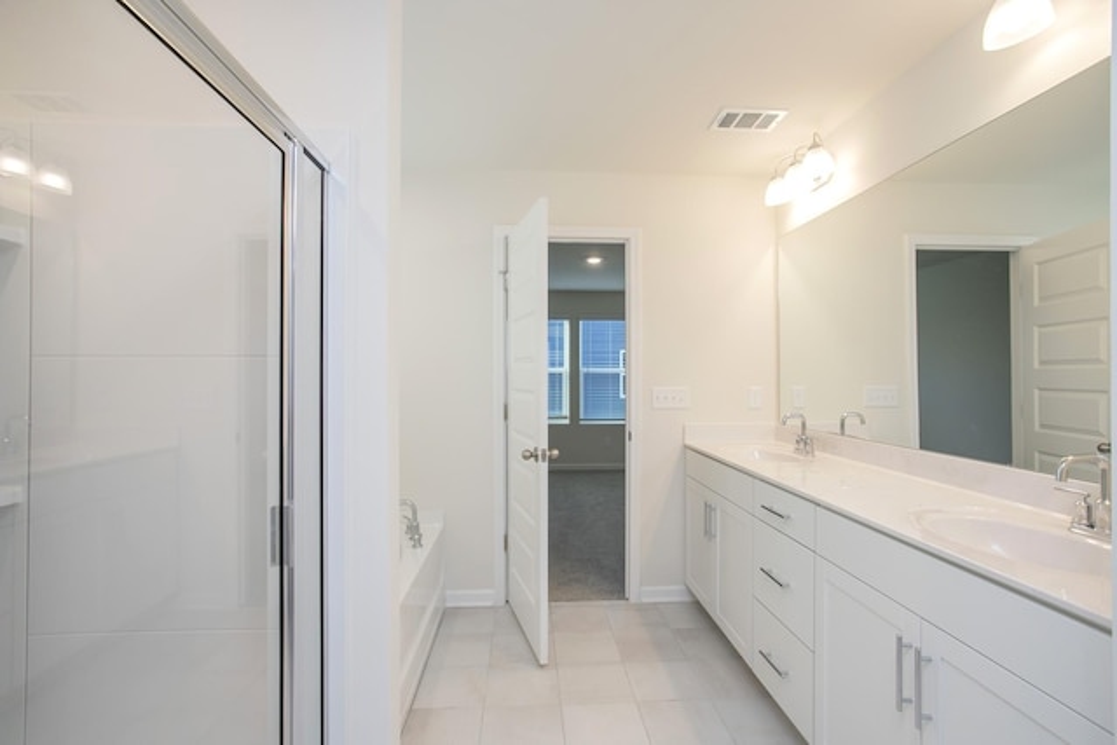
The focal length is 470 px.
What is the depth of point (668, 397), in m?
2.664
